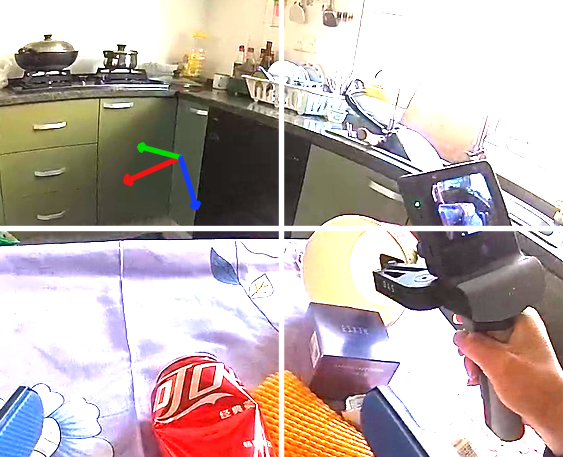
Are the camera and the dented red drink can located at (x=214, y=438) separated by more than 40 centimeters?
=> no
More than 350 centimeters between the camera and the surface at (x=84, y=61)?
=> no
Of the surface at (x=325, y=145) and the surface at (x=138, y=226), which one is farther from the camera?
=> the surface at (x=138, y=226)
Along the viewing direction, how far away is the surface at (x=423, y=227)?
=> 27.3 centimeters
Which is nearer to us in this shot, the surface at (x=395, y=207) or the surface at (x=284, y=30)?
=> the surface at (x=395, y=207)
